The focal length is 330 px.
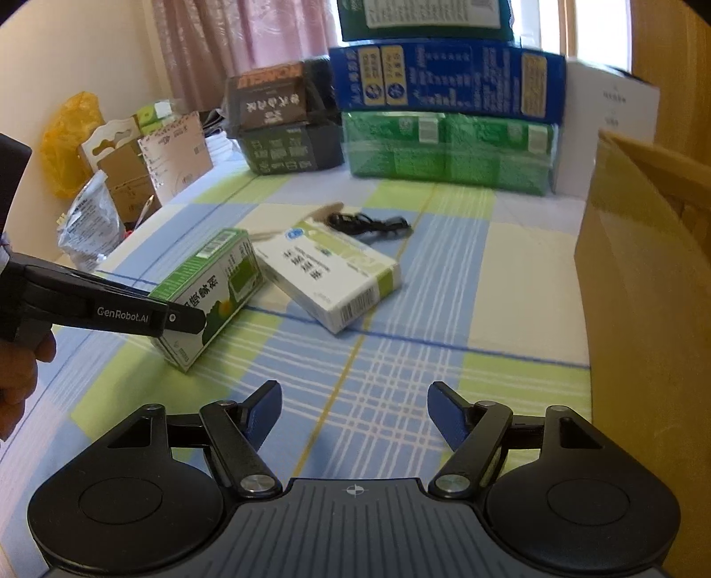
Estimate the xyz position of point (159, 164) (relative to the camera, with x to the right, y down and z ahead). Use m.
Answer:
(-0.661, -0.497, 0.931)

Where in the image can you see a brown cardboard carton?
(645, 285)

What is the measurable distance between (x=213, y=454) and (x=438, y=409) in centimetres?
7.9

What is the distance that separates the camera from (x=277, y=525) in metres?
0.046

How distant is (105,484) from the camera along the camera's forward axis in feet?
0.149

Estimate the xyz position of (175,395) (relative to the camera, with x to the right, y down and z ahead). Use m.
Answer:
(-0.129, 0.065, 0.214)

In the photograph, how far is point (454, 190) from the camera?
0.367m

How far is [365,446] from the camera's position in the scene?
173mm

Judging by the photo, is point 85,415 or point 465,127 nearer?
point 85,415

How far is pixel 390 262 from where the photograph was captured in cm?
25.1

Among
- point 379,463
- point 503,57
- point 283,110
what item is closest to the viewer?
point 379,463

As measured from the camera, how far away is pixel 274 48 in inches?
42.42

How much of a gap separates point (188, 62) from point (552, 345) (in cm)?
189.5

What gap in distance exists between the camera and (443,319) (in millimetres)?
226

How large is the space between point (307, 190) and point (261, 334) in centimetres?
24.9

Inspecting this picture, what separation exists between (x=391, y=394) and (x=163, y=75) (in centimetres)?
201.5

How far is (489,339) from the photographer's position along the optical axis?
0.674 feet

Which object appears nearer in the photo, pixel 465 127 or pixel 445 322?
pixel 445 322
